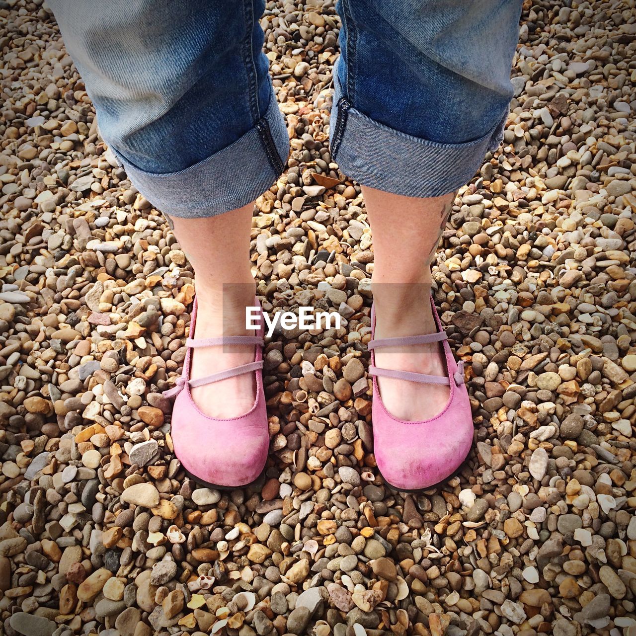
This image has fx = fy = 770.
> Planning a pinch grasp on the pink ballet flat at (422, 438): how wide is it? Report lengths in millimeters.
Around 101 mm, I'd say.
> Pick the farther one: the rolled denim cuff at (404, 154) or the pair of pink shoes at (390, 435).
the pair of pink shoes
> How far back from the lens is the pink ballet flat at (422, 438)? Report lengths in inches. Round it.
The pink ballet flat at (422, 438) sits about 31 in away.
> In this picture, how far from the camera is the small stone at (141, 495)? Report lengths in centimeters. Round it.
Maybe 79 cm.
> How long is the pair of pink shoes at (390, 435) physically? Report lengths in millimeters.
Looks like 312 mm.
